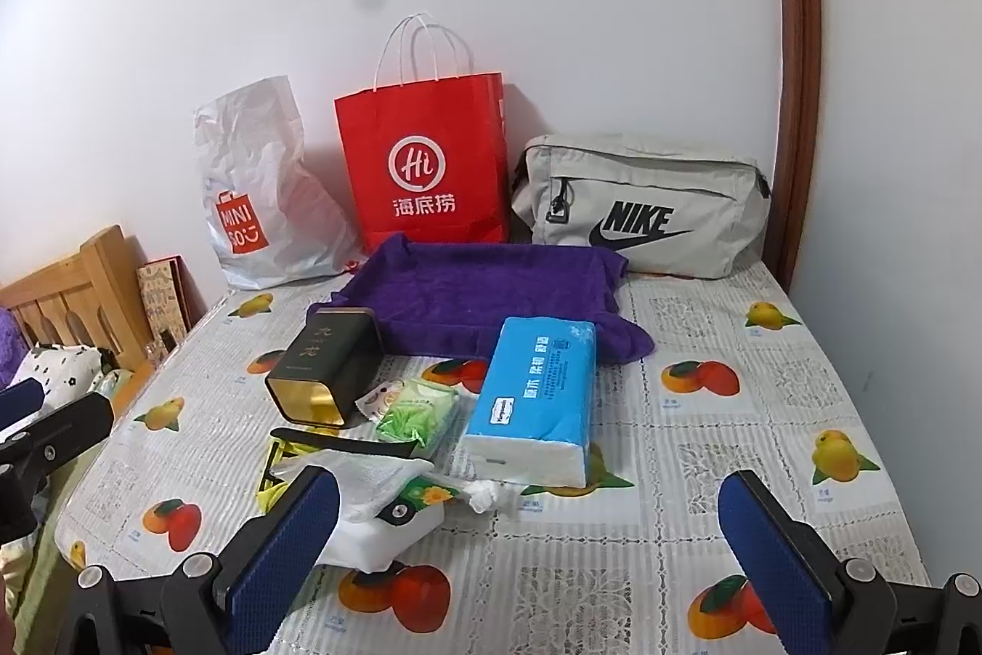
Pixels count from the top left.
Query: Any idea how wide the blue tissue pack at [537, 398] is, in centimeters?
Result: About 8.9 cm.
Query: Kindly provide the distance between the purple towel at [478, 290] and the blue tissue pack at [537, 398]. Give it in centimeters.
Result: Approximately 28.0 cm.
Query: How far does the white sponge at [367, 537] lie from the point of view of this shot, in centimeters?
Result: 24.9 cm or so.
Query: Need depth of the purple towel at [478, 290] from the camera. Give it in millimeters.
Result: Looks like 589 mm.
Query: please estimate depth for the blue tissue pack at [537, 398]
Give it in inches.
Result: I'd estimate 13.5 in.
